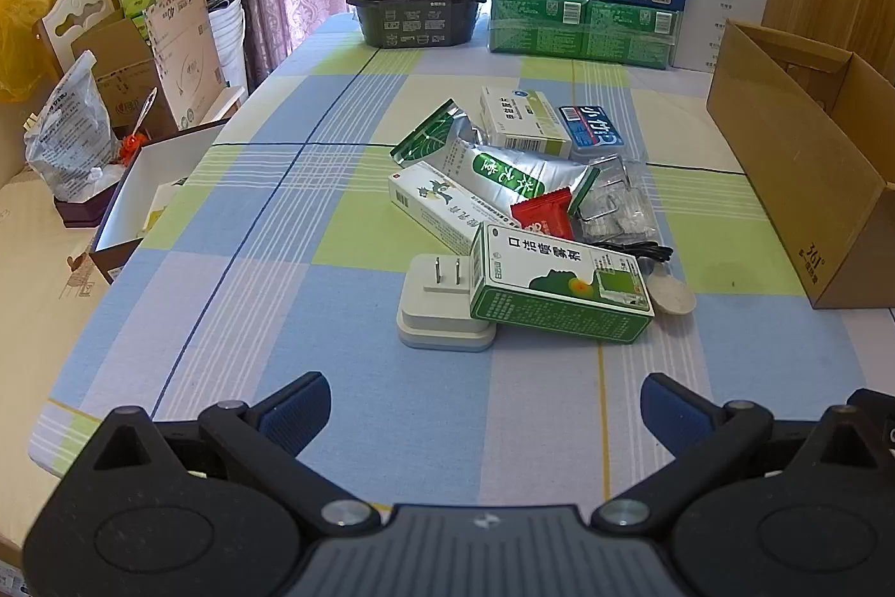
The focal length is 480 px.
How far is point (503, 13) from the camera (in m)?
0.595
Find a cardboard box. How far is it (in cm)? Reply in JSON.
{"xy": [876, 206], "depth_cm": 24.7}
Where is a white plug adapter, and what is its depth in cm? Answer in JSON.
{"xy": [433, 316], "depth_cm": 28.9}
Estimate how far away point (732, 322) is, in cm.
31.9
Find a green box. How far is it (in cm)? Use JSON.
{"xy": [525, 23], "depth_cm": 60.2}
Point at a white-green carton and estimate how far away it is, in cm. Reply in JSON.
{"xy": [529, 278], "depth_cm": 27.6}
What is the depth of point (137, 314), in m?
0.308
